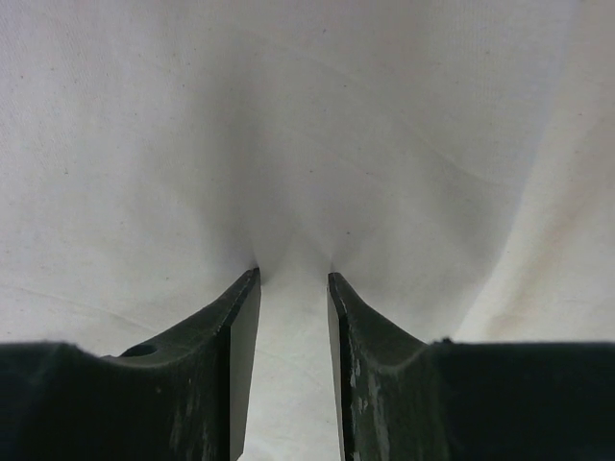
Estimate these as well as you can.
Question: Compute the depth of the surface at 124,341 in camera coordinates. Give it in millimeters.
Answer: 158 mm.

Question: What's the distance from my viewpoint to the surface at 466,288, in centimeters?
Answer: 18 cm.

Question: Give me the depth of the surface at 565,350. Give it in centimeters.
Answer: 3 cm.

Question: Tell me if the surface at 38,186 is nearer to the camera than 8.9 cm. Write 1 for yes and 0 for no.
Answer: 0

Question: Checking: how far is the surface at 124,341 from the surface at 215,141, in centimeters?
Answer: 10 cm.

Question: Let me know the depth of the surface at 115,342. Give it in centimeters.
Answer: 16 cm.

